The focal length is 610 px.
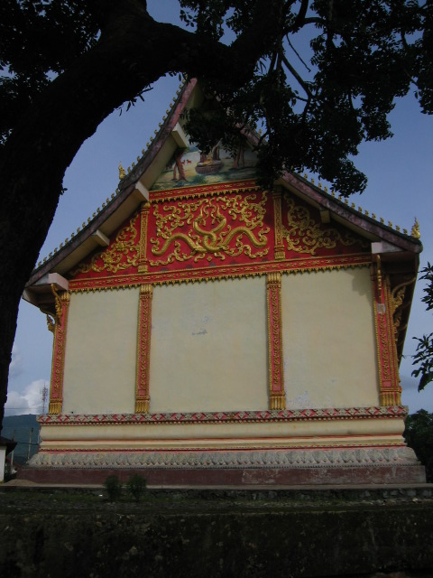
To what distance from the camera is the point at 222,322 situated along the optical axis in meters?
12.2

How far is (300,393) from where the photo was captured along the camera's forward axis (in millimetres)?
11367

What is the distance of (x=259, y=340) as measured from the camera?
39.0ft

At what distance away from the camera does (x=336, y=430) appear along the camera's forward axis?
35.8ft

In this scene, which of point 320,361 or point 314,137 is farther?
point 320,361

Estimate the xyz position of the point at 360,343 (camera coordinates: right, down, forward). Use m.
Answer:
(2.67, 1.01, 11.30)

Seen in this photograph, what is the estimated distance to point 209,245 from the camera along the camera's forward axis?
1276 cm

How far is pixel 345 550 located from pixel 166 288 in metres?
10.4

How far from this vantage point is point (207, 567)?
7.85ft

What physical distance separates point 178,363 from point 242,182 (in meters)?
4.01

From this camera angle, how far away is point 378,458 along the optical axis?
10445 mm

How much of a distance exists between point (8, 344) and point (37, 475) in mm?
9658

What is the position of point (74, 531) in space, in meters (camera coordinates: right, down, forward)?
(-0.54, 0.91, 2.29)

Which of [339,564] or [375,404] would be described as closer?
[339,564]

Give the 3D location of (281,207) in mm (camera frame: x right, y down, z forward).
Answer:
(1344, -1677, 12508)

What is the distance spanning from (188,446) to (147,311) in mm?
2927

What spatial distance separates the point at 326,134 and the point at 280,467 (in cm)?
573

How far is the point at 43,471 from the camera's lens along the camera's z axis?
1210cm

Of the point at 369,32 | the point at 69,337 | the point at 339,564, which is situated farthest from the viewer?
the point at 69,337

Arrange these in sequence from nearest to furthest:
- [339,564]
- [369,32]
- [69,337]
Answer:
1. [339,564]
2. [369,32]
3. [69,337]

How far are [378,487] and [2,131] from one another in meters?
7.57

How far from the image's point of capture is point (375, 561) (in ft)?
8.47

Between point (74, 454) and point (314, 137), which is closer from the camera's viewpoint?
point (314, 137)
